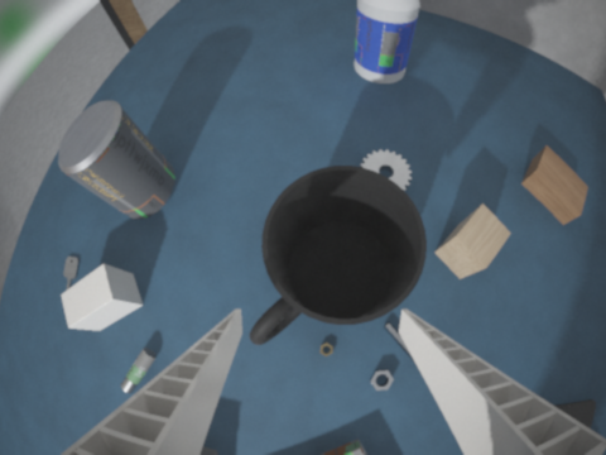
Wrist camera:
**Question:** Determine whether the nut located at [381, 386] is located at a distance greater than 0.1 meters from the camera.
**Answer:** yes

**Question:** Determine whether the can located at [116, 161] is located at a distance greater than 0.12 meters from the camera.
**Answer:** yes

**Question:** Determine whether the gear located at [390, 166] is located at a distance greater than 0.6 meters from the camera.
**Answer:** no

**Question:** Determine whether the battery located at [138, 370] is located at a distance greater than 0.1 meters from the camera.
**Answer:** yes

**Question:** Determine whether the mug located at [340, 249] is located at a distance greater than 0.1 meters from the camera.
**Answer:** yes

